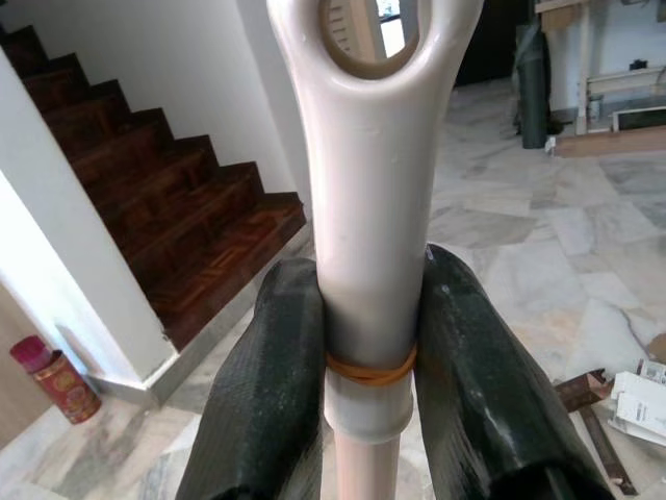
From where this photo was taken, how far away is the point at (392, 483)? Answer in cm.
13
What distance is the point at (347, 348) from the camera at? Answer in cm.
8
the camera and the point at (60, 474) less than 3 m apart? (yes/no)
yes
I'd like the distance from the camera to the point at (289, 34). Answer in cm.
6
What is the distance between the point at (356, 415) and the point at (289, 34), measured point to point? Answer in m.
0.08
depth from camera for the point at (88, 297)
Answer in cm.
113
